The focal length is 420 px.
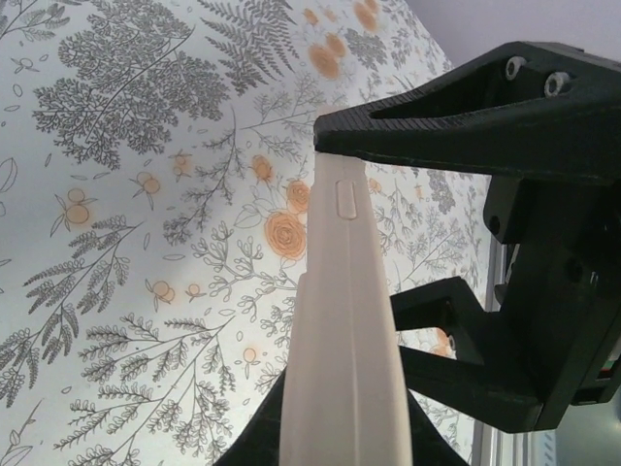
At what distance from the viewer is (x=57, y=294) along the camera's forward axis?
0.215 m

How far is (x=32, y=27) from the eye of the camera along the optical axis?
25.3 cm

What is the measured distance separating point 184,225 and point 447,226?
0.326 metres

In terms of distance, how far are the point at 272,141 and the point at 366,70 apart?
20.4 cm

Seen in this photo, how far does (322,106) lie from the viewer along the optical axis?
41.1 centimetres

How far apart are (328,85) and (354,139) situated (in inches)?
13.60

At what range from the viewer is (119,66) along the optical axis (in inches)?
11.09

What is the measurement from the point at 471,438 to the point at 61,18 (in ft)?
1.527

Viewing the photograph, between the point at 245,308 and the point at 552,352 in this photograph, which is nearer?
the point at 552,352

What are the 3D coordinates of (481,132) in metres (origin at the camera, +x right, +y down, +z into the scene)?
(0.041, -0.024, 0.098)

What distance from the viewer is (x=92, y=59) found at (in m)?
0.271

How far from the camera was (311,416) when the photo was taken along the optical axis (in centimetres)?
5.6

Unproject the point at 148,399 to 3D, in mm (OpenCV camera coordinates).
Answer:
(-85, 88, 226)

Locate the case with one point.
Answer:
[345, 321]

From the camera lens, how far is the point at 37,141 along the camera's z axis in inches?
9.19

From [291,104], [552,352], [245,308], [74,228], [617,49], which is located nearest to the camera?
[552,352]

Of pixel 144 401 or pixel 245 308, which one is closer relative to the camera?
pixel 144 401

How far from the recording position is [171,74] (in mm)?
306
